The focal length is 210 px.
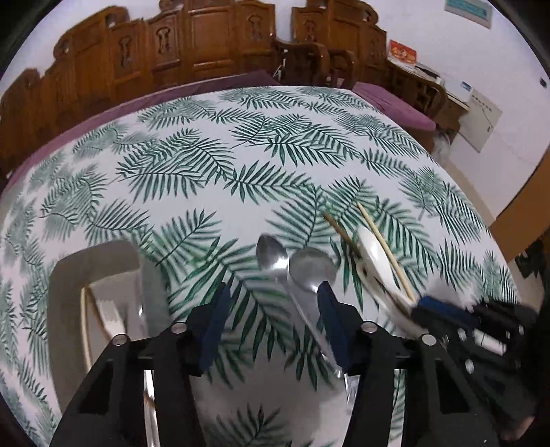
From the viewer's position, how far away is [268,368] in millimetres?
147

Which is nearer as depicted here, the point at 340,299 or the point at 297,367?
the point at 297,367

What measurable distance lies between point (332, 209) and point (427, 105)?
1.24 meters

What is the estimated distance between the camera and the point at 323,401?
5.16 inches

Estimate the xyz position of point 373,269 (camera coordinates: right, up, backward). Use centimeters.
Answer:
(8.1, -2.9, -16.0)

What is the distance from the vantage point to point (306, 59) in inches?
23.04

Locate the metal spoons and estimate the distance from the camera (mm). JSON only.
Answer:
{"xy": [311, 270], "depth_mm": 197}

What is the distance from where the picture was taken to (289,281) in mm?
190

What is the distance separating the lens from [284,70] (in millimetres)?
775

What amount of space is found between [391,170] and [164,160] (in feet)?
1.19

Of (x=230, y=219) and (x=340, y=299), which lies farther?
(x=230, y=219)

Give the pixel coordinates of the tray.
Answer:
[92, 258]

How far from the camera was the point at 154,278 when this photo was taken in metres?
0.15

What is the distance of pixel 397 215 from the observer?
247mm

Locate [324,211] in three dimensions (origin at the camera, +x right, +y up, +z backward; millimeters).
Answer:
(58, 25, -239)

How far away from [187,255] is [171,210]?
0.07m

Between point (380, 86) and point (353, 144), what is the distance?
50.47 inches

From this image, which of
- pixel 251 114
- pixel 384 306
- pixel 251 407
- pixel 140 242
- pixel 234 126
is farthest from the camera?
pixel 251 114

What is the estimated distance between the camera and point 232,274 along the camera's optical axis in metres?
0.19
